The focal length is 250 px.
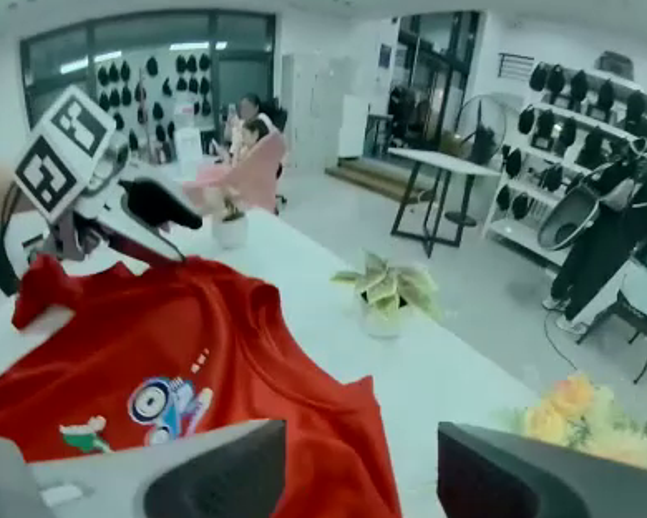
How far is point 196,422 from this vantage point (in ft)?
0.501

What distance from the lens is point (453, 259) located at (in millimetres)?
1988

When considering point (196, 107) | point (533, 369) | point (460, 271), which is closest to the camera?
point (533, 369)

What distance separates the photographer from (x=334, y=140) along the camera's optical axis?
415.9 centimetres

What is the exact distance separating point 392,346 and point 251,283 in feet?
0.540

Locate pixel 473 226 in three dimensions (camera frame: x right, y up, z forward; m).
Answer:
(1.735, 0.427, 2.644)

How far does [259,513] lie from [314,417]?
0.104 m

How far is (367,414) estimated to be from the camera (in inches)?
6.21

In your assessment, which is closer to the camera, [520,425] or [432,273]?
[520,425]

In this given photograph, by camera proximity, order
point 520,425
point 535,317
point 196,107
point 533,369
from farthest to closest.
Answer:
point 196,107
point 535,317
point 533,369
point 520,425

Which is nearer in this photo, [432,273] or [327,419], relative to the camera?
[327,419]

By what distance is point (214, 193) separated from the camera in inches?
14.53

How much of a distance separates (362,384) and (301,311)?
0.397ft

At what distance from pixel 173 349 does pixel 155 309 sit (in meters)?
0.061

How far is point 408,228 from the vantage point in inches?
96.50

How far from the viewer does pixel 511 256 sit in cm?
210.3

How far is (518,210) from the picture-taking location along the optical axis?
2.030m

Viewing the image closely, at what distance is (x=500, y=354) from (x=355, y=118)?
14.189ft

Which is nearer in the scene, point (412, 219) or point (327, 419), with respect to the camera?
point (327, 419)

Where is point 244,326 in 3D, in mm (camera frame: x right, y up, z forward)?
(-78, -64, 235)

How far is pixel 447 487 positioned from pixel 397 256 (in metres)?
2.028

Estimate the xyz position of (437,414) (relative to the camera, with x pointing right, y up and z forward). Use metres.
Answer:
(0.093, -0.127, 0.168)

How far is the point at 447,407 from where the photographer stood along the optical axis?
0.564ft
